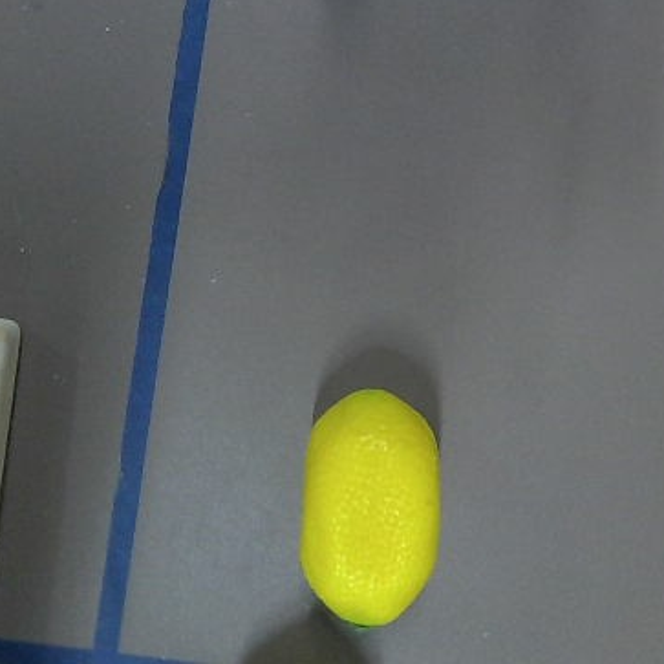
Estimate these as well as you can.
Depth of the lemon from the viewer? Give it in inches. Answer in JSON.

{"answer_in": 11.9}

How far should the jaws open to grab the lemon? Give it in inches. Answer in JSON.

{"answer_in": 1.9}

What's the real length of the lemon, longest dimension? Give it in inches. Answer in JSON.

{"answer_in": 3.3}

